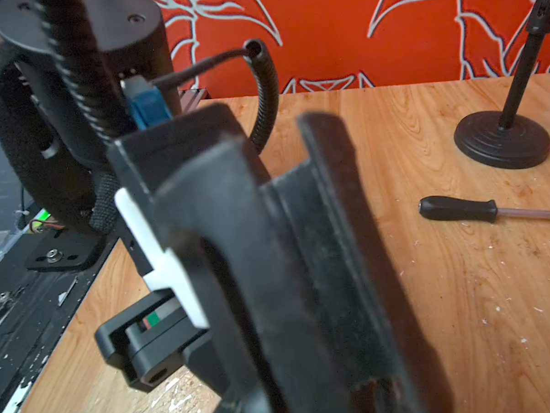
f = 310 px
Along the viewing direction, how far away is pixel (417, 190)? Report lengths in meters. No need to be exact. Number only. 0.35
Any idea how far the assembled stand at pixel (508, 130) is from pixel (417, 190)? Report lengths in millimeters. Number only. 156
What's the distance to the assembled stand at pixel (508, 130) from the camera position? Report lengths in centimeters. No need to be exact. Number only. 36
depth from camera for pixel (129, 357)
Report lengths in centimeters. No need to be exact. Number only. 13
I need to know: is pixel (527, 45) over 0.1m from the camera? yes
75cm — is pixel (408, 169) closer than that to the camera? yes
